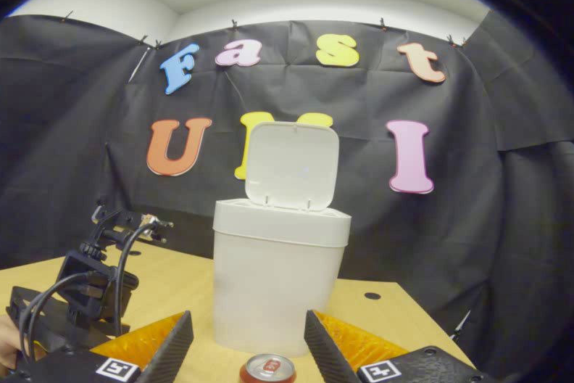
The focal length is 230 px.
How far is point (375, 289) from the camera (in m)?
0.654
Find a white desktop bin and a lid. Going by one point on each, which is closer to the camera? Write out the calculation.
White desktop bin: at (281, 233), depth ~ 30.2 cm
Lid: at (290, 176), depth ~ 47.9 cm
Compare the depths: 30.2 < 47.9
Closer to the camera: white desktop bin
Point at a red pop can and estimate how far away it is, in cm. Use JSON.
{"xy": [268, 371], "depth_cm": 20.6}
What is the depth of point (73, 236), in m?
0.804
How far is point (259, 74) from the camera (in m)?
0.839
